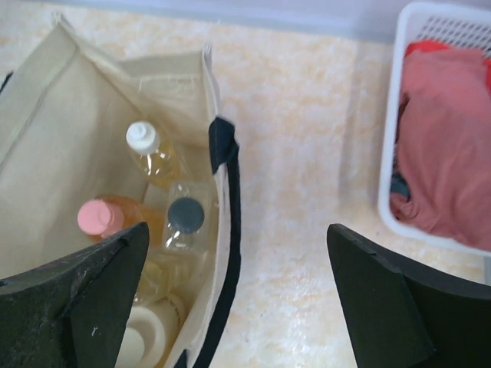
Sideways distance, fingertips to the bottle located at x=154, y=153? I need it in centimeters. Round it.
left 10cm

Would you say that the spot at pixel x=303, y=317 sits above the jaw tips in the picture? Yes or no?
no

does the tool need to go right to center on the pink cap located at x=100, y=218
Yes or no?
no

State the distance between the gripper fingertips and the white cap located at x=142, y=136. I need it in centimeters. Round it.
around 20cm

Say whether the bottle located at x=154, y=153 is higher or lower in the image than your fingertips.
higher

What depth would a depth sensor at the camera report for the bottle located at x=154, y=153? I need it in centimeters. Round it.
around 33cm

